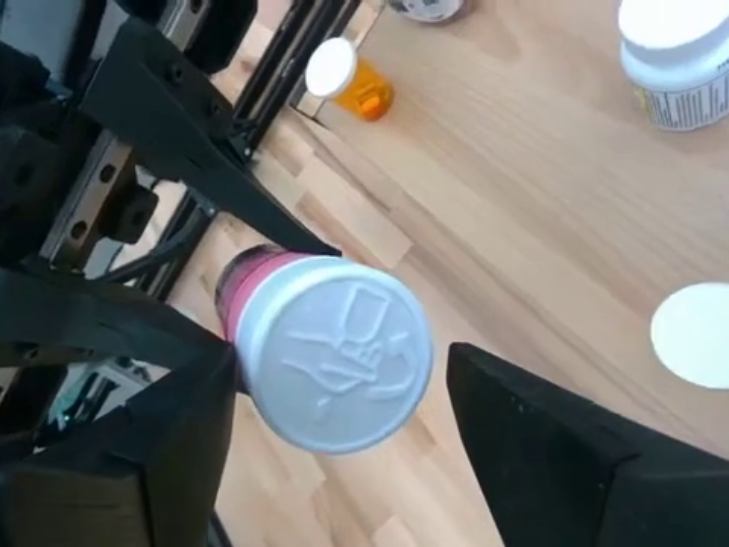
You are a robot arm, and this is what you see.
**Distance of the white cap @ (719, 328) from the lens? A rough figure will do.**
approx. 208 millimetres

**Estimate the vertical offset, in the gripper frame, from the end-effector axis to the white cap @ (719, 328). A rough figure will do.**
down: 38 millimetres

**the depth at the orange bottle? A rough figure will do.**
approx. 368 millimetres

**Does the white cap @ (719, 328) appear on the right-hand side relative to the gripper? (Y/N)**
Y

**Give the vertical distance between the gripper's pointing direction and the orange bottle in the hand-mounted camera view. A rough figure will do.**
up: 63 millimetres

